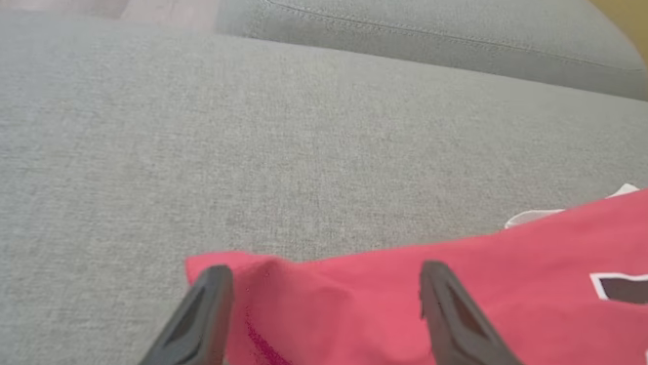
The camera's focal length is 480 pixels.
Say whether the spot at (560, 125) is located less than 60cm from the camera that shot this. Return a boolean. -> True
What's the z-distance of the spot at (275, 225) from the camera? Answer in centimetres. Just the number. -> 20.2
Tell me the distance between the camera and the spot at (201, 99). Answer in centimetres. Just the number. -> 27.5
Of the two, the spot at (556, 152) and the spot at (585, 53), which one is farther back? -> spot at (585, 53)
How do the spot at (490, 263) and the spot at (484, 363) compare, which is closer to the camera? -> spot at (484, 363)
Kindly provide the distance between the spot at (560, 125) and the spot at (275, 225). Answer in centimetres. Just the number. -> 22.9
